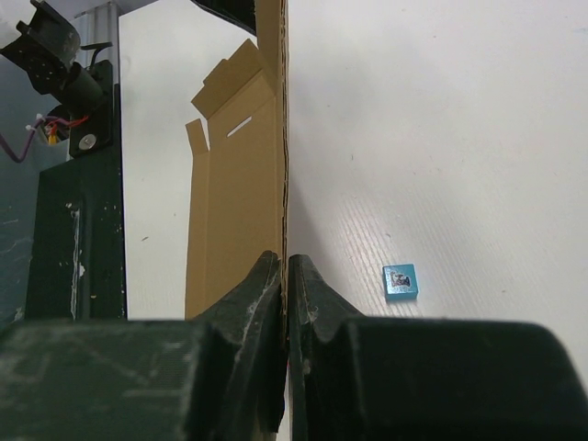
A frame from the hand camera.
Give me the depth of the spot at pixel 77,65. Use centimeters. 52.7
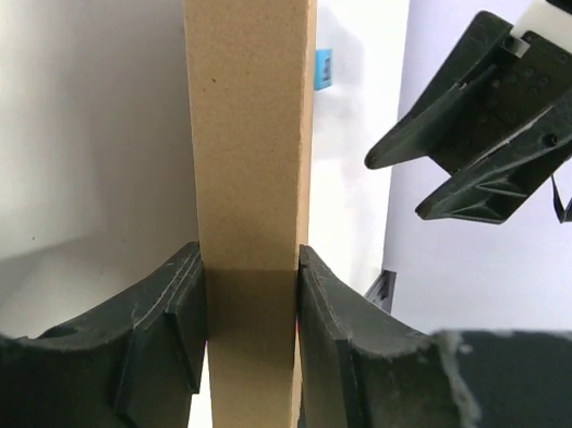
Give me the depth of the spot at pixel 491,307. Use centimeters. 76.3
